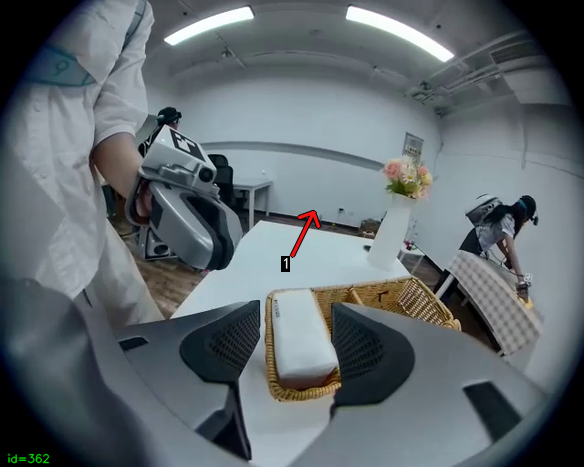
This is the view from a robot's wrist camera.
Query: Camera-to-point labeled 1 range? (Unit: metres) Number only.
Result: 2.65
